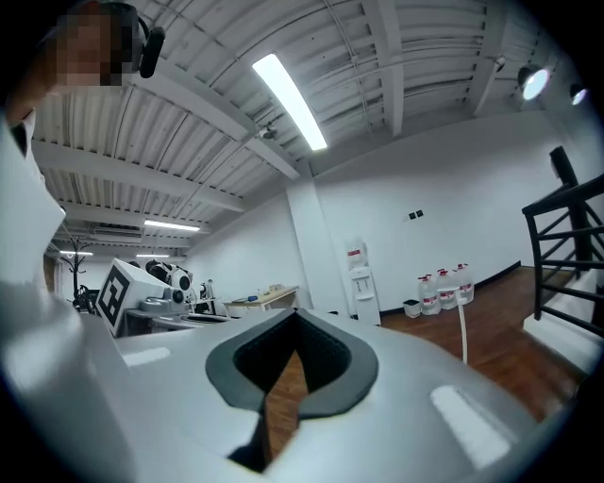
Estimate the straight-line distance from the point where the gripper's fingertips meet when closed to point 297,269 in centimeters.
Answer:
261.2

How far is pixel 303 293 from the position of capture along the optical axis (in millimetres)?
2570

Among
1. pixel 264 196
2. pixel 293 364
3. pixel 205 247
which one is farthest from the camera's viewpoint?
pixel 205 247

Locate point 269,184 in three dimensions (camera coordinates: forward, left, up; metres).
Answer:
(3.083, 0.649, 1.175)

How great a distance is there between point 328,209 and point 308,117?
1.539 metres

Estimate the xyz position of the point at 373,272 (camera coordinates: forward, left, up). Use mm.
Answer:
(2041, -1176, -564)

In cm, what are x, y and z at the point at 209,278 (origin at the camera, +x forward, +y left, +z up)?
(415.6, 294.2, -140.9)

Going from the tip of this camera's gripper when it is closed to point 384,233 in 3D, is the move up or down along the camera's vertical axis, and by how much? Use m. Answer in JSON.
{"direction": "up", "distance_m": 0.095}

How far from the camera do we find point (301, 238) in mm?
2457

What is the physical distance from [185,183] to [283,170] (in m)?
1.843

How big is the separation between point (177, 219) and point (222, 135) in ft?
9.887

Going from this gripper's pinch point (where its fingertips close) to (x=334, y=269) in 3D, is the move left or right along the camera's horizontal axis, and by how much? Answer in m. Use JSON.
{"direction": "right", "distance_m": 0.576}

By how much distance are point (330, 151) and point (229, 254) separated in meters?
3.454

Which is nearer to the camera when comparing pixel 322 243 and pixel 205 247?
pixel 322 243

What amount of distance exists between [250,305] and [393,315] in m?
2.136

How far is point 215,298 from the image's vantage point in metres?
3.461

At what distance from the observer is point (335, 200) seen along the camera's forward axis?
7.822ft

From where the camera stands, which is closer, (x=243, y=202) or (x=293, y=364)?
(x=293, y=364)

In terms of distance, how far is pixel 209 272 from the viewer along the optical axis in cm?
416.9

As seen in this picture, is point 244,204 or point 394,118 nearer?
point 394,118

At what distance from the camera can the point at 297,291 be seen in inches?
103.49

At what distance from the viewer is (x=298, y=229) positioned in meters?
2.493

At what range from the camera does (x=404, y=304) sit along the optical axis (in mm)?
1696

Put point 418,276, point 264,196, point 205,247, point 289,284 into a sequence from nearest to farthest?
point 418,276 < point 289,284 < point 264,196 < point 205,247

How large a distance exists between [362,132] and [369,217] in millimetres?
1563

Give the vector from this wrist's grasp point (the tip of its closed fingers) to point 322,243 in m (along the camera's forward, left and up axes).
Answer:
(2.167, -0.397, -0.070)

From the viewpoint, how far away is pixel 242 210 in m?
3.399
